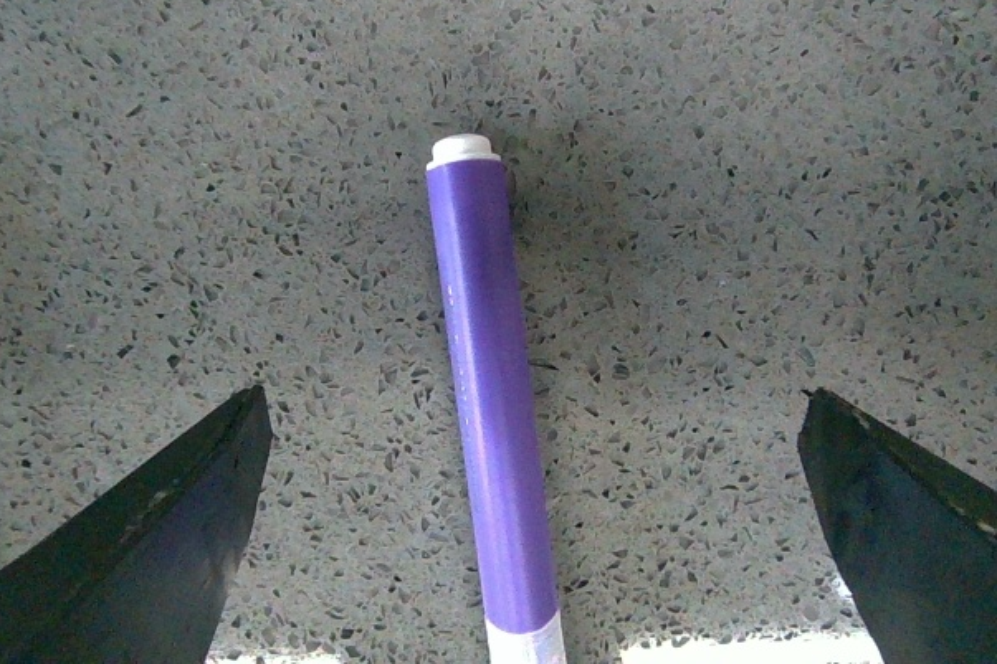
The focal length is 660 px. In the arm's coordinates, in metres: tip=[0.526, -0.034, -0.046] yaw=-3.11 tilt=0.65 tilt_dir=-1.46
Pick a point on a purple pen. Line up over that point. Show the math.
Purple pen: at (465, 172)
Spot straight below the gripper: (519, 404)
Error right in the picture ≈ -0.011 m
Error up in the picture ≈ 0.044 m
Picture right, in the arm's axes = (cos(yaw), sin(yaw)) = (cos(-3.11), sin(-3.11)) = (-1.000, -0.032)
Picture up, in the arm's axes = (-sin(yaw), cos(yaw)) = (0.032, -1.000)
Move = error right * picture right + error up * picture up = -0.011 * (-1.000, -0.032) + 0.044 * (0.032, -1.000) = (0.012, -0.044) m
New position = tip + move = (0.526, -0.034) + (0.012, -0.044) = (0.538, -0.078) m
Distance to move = sqrt(0.012^2 + (-0.044)^2) = 0.046 m
Lined up before the move (within 0.02 m)? 0.046 >= 0.02, so no
